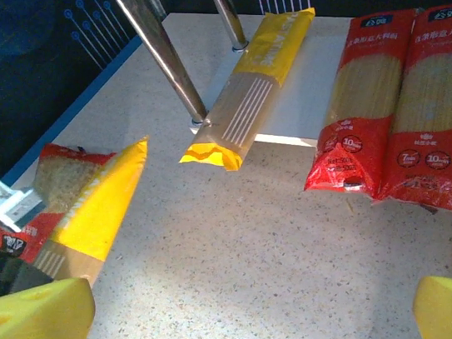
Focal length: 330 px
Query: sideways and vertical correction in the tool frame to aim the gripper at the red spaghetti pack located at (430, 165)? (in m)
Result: 0.17 m to the right, 0.05 m down
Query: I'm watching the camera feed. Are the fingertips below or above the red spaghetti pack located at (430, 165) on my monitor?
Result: below
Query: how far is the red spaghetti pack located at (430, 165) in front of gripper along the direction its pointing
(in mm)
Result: 202 mm
